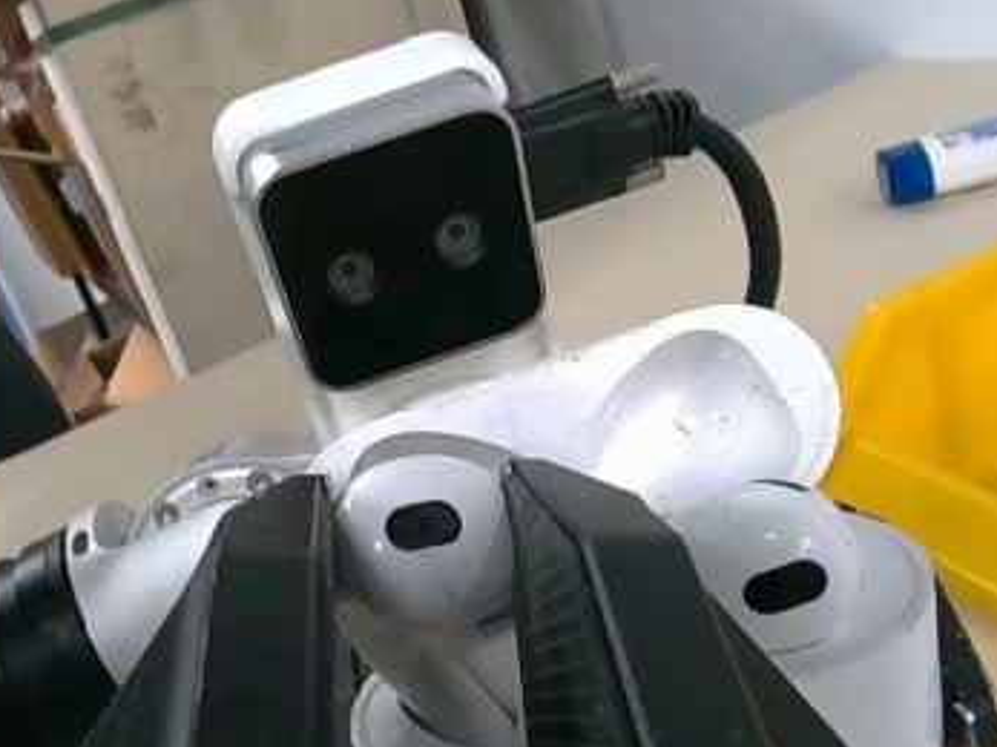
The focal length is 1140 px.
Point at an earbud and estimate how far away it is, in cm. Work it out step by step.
Pixel: (771, 547)
Opposite edges: (740, 488), (826, 638)
Apparent size = sqrt((826 - 740)^2 + (638 - 488)^2) = 173 px
Actual size ≈ 1.8 cm
Distance from the camera = focal length * actual size / apparent size = 1140 * 1.8 / 173 = 11.9 cm
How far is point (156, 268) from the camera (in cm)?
106.0
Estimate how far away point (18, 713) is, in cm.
26.1
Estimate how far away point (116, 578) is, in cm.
25.6
